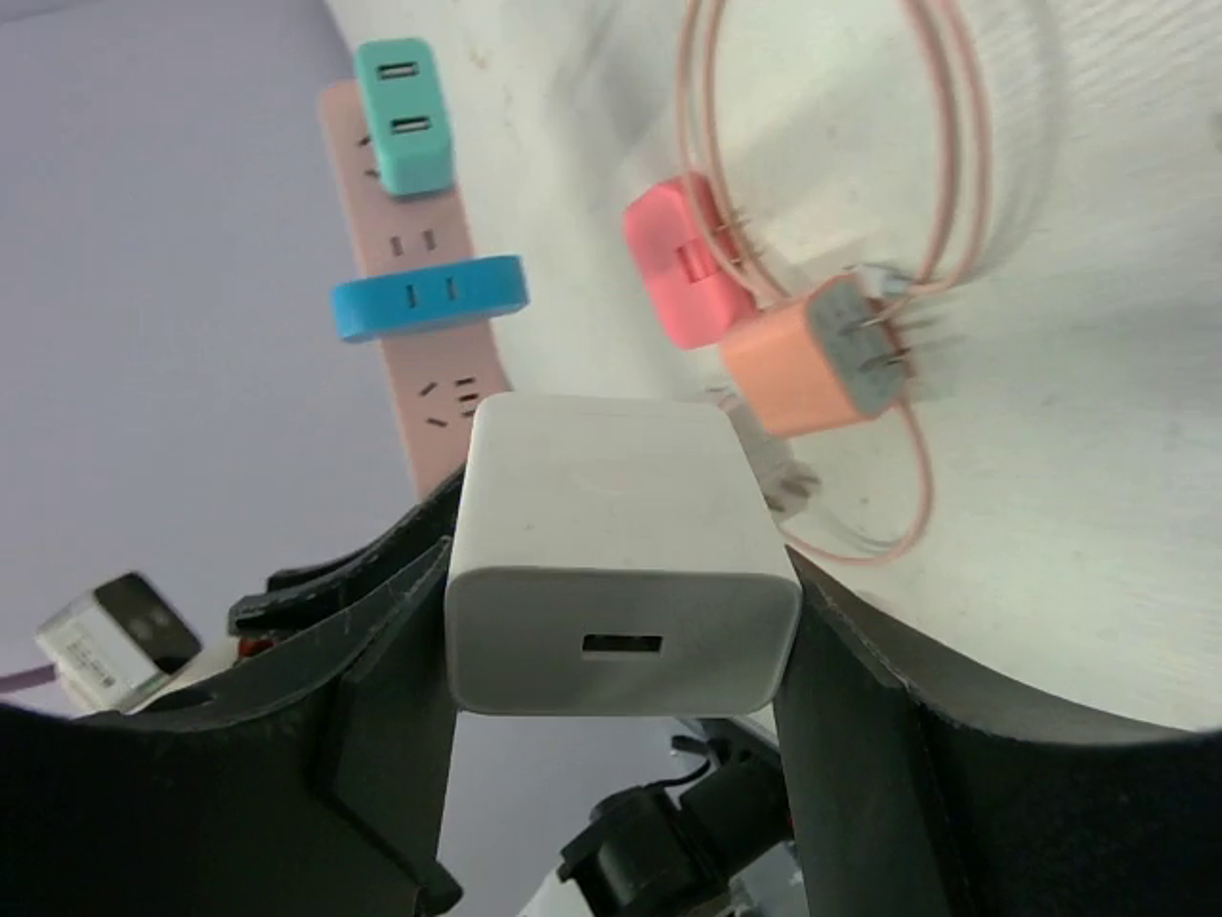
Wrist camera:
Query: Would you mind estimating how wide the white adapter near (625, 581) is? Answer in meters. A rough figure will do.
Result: 0.05m.
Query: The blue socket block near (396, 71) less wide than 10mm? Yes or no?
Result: No.
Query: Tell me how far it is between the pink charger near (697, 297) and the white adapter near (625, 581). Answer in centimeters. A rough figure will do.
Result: 21cm.
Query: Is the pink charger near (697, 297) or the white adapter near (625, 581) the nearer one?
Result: The white adapter.
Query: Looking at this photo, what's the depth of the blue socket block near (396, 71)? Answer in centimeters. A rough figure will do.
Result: 24cm.
